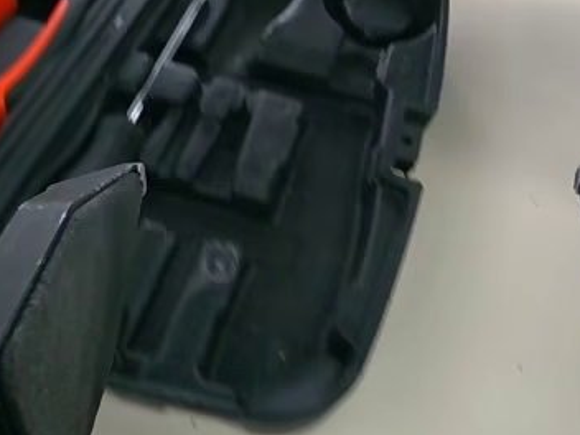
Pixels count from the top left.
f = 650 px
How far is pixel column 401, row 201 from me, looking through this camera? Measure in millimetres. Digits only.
243
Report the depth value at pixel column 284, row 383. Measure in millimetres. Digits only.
212
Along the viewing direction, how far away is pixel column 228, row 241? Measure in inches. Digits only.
9.7
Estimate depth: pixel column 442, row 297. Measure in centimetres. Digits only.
25.3
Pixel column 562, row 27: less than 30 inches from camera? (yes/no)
Yes
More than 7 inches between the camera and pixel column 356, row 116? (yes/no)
Yes
